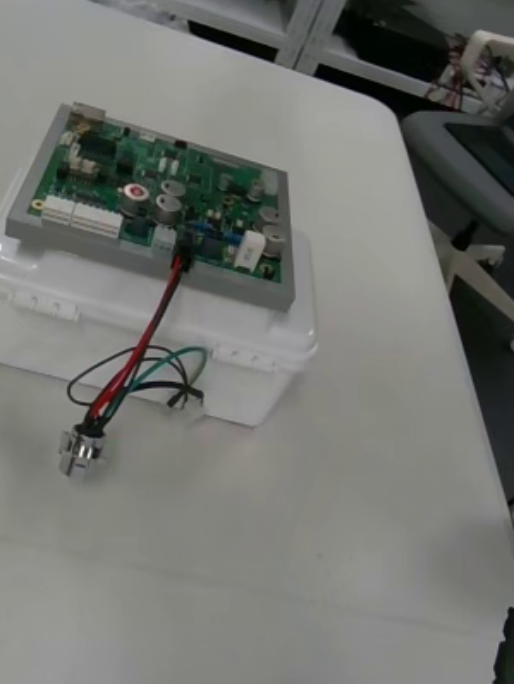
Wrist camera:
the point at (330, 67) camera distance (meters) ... 2.900
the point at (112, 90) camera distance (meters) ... 0.871
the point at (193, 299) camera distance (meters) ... 0.454
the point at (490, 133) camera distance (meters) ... 1.872
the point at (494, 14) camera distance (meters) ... 2.944
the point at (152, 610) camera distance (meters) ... 0.428
